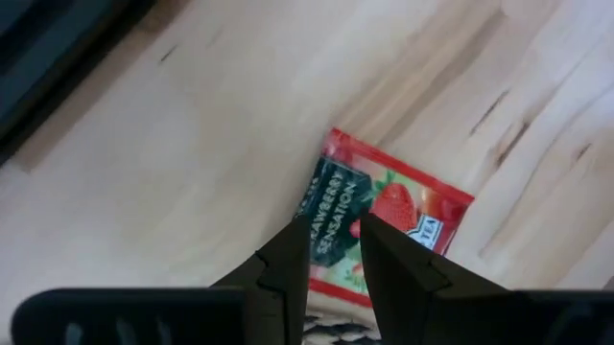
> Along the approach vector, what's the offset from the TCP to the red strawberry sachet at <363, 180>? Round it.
0.02 meters along the approach axis.
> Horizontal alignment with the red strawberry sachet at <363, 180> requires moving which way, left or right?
Right, as far as I can tell.
